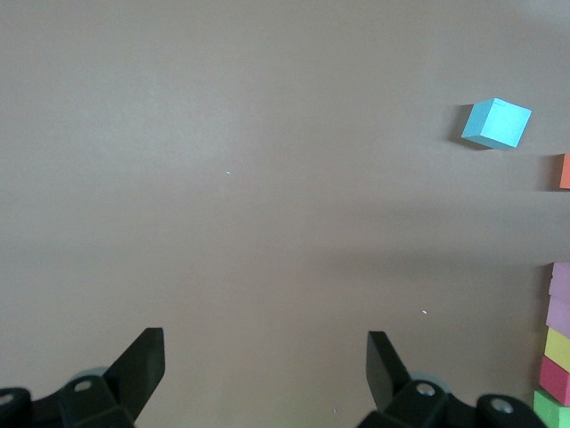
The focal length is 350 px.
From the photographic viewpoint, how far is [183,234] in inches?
24.22

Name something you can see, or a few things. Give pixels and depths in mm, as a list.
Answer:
- light blue block (495, 123): 526 mm

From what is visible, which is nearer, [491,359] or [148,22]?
[148,22]

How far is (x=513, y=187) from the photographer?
0.600 m

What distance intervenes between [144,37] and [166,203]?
0.278m

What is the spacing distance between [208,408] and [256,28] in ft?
2.293

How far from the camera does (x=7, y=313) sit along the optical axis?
0.639m

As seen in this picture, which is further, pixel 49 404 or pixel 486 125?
pixel 486 125

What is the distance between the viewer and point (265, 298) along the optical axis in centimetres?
63.3

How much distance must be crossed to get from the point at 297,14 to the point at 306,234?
366 millimetres

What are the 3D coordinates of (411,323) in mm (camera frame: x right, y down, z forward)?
(231, 196, 640)

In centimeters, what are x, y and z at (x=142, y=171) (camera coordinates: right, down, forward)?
(-25.4, -8.0, 59.9)

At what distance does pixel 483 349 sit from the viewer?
2.124 feet

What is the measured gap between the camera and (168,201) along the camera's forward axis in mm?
606

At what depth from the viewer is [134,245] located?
2.030 ft

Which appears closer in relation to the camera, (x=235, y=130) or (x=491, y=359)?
(x=235, y=130)

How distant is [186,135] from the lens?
0.589 m

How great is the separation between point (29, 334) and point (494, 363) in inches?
34.75
